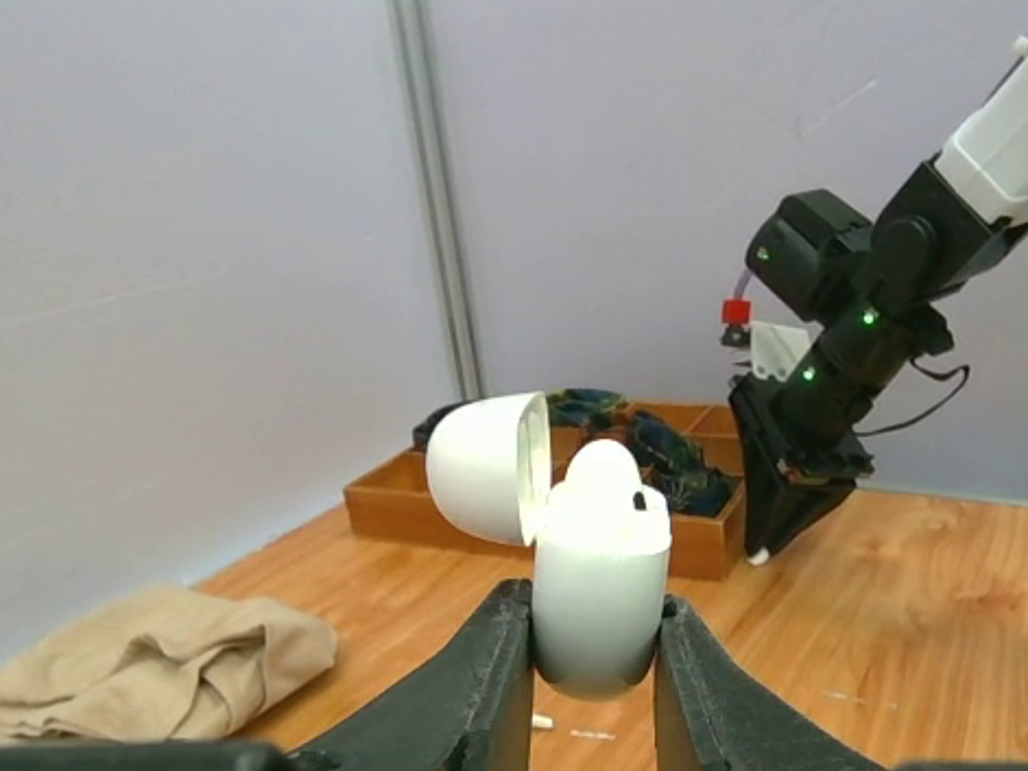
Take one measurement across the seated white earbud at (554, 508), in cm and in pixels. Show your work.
True span: about 4.7 cm
Edges: (487, 401), (649, 660)
Span in pixels = sqrt((649 - 487)^2 + (660 - 401)^2) = 305 px
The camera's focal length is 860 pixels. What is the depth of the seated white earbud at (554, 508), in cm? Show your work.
Distance = focal length * true span / span in pixels = 860 * 4.7 / 305 = 13.3 cm
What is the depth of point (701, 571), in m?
0.633
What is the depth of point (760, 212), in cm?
79.9
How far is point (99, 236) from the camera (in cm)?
64.6
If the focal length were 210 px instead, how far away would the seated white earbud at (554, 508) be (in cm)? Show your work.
Distance = focal length * true span / span in pixels = 210 * 4.7 / 305 = 3.2 cm
